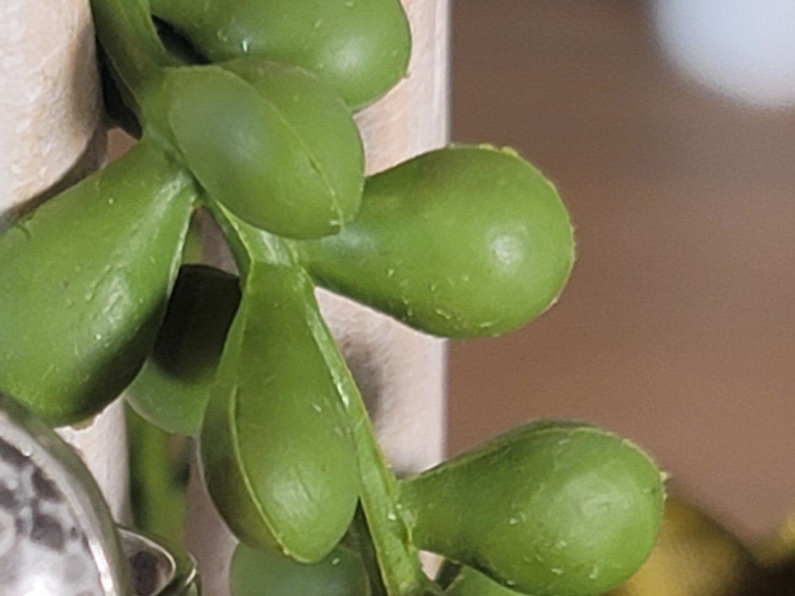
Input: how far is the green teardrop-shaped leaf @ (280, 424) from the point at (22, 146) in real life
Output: 1.9 centimeters.
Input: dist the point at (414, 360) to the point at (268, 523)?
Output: 3.6 centimeters.
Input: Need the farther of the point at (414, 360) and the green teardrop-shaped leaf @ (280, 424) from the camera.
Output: The point at (414, 360).
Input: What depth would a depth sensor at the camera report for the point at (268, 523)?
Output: 13.5 centimeters.
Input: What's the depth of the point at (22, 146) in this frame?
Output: 14.2 centimeters.
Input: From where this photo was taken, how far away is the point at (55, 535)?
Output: 12.5 centimeters.
